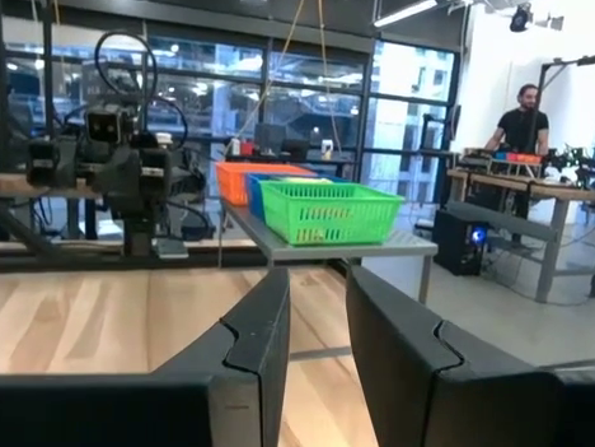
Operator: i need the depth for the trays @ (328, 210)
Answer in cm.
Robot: Approximately 46.2 cm
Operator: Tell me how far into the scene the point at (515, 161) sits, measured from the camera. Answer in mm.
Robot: Approximately 3236 mm
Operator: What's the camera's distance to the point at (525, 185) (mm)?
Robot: Approximately 3049 mm
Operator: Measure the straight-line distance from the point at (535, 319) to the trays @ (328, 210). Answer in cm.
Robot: Approximately 279.8 cm
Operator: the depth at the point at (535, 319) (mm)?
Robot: Approximately 2728 mm
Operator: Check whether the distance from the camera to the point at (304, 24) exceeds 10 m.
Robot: No
